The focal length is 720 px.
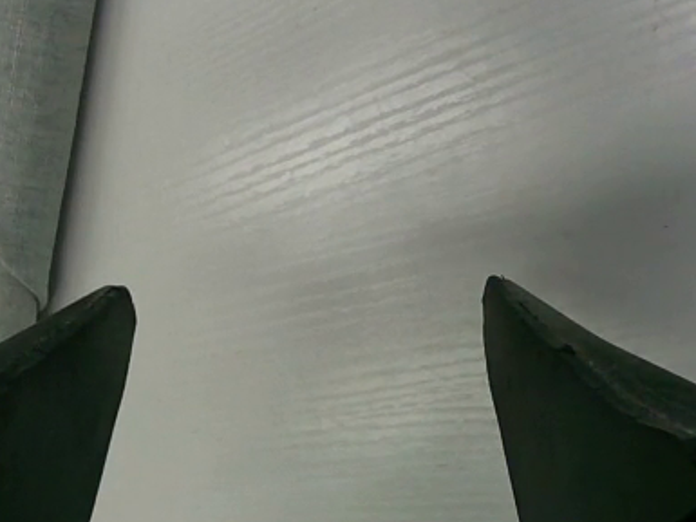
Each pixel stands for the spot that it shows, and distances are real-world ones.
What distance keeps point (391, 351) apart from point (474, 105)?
7.8 centimetres

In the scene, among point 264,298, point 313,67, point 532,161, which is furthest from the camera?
point 264,298

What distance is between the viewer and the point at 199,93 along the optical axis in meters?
0.232

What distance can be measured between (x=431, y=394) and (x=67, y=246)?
0.149 metres

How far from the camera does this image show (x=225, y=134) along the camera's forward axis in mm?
231

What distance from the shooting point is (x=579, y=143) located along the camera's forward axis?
0.609 feet

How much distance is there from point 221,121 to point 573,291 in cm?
12.1

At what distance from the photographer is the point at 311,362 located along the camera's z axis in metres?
0.234

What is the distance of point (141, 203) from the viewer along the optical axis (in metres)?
0.251

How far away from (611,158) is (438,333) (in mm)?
70

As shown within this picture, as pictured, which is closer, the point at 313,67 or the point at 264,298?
the point at 313,67

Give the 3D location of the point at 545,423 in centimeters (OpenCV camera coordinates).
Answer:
(3.0, 2.4, 11.0)

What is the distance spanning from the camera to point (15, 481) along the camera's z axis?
9.6cm

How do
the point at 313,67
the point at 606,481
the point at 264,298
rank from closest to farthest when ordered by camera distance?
the point at 606,481 < the point at 313,67 < the point at 264,298

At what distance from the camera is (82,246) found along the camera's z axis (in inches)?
10.55

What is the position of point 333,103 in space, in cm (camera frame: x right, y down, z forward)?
(-0.4, -4.7, 21.3)

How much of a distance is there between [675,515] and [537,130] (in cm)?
13.5

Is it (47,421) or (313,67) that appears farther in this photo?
(313,67)

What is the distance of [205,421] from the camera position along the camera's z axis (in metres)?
0.258

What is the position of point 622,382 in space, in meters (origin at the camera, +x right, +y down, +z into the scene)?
(0.035, 0.015, 0.093)

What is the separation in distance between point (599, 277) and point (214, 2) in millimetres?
143

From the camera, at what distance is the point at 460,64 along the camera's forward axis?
0.637 ft
